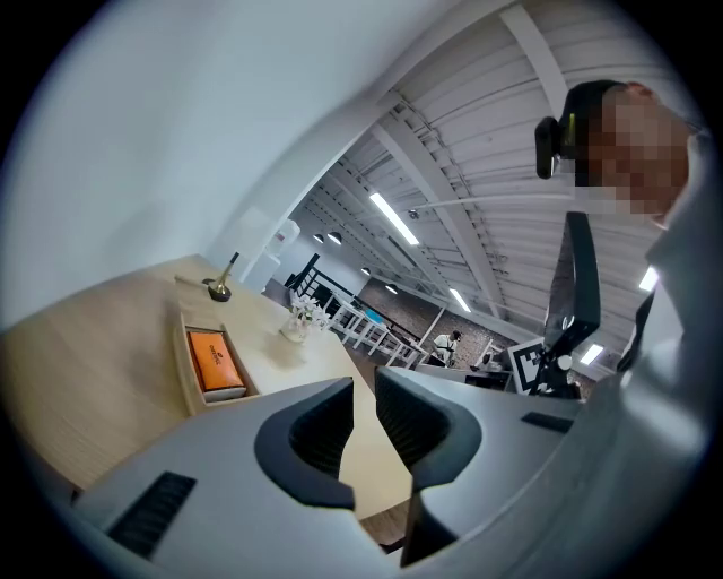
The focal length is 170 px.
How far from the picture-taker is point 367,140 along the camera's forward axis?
2.105 meters

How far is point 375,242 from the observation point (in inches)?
190.10

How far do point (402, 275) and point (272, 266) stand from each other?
373.7 cm

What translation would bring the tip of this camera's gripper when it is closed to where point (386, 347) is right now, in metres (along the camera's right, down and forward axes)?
(0.616, 1.612, 4.293)

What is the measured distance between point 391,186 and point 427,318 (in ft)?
11.840

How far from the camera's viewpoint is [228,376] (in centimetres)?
24.4

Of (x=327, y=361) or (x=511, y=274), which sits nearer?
(x=327, y=361)

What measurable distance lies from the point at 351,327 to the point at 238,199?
326.7cm

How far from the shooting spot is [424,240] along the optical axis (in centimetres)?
378.0

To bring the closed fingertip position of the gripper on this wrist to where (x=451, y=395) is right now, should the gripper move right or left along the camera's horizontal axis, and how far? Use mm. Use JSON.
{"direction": "right", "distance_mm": 32}

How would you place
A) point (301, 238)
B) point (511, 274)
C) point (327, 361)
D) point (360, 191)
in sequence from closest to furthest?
point (327, 361) < point (511, 274) < point (360, 191) < point (301, 238)

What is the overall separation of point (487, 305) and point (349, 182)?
15.331ft

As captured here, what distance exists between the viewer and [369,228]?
470.6cm

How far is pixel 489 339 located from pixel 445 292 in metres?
1.842

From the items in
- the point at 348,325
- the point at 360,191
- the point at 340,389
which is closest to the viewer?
the point at 340,389

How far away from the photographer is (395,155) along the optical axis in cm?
167.5

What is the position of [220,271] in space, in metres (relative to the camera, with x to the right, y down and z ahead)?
(-0.756, -0.073, 0.748)

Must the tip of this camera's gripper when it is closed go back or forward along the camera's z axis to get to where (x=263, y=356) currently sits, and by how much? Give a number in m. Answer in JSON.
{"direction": "forward", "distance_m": 0.369}

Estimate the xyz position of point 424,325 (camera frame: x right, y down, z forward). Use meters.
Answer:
(1.731, 1.126, 4.662)

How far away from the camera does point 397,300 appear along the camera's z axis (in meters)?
4.994

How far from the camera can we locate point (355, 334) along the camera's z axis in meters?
3.793

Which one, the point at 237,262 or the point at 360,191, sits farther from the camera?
the point at 360,191

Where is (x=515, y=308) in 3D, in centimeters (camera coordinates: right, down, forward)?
(379.1, 55.9, 341.2)

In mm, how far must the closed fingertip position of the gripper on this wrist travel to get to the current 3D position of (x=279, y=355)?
567

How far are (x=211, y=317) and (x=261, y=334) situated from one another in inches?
10.08

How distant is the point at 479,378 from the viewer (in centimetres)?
17.7

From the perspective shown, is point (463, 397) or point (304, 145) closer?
point (463, 397)
